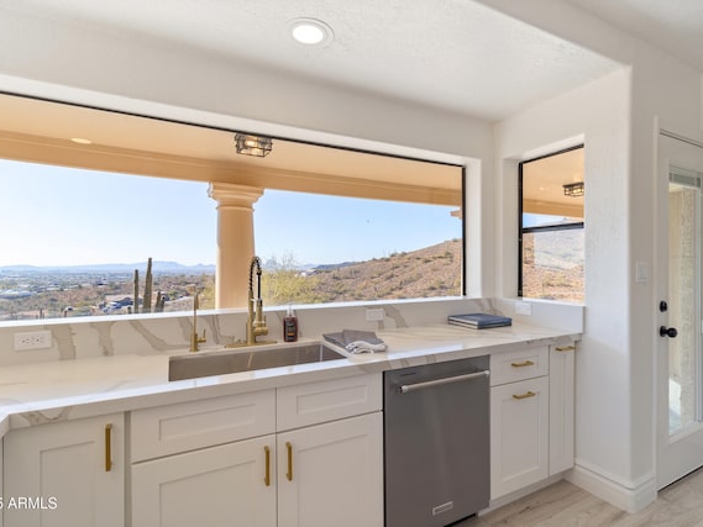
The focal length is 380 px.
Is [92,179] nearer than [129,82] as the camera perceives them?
No

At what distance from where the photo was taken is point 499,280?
2684 millimetres

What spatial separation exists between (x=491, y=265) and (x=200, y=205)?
1.99 meters

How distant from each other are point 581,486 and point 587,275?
1.20m

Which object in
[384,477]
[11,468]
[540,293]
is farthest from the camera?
[540,293]

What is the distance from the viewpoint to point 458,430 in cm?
178

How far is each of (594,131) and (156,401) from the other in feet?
8.02

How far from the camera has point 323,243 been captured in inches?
101

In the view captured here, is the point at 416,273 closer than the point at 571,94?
No

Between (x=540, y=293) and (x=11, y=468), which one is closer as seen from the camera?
(x=11, y=468)

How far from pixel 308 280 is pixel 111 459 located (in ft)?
4.69

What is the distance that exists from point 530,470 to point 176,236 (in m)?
2.36

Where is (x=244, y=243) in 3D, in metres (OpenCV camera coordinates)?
(-0.67, -0.12, 2.39)

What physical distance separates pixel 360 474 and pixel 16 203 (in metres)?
2.03

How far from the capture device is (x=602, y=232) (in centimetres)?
202

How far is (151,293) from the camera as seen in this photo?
2.10m

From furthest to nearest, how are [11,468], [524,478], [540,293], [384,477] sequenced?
[540,293] > [524,478] > [384,477] > [11,468]

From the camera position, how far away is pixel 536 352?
6.66 ft

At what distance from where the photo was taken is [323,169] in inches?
100

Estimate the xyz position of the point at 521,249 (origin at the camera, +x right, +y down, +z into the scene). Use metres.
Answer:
(1.24, -0.10, 2.70)

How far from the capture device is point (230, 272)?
93.5 inches

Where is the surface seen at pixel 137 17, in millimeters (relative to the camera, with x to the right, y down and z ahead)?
(-874, -1009, 1585)

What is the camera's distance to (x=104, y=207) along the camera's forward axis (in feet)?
6.79
